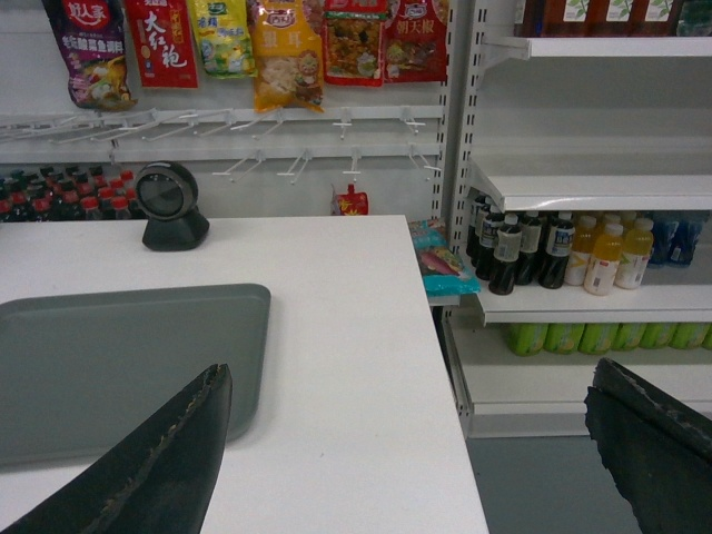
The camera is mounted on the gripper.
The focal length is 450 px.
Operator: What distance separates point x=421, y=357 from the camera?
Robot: ~48.4 cm
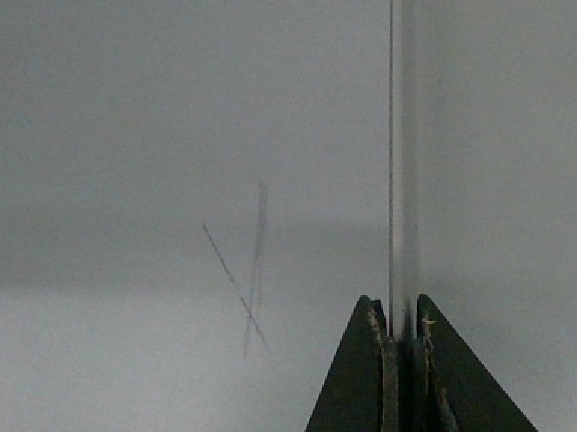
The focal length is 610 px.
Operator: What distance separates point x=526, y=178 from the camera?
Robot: ~11.7 cm
